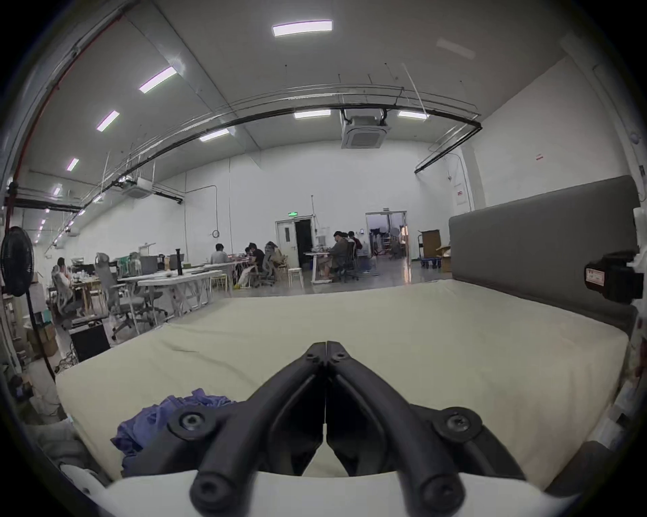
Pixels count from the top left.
[request] How far away from the viewer does the surface at (192, 171) sit, in metres? Digits only.
[reply] 7.05
[request] what is distance of the surface at (219, 220) to the camera
[metres] Digits only.
[reply] 7.17
[request] How far apart are the surface at (285, 266) and the surface at (192, 171) in real space, point to point, in metres? Digits only.
[reply] 6.59
[request] Is the surface at (245, 215) less than 20 m out from the lens?
[reply] Yes
[request] how far away is the surface at (268, 158) from the camera in this shot
[metres] Digits only.
[reply] 7.06
[request] Guess how far the surface at (430, 219) is from the lens. [metres] Digits only.
[reply] 7.06
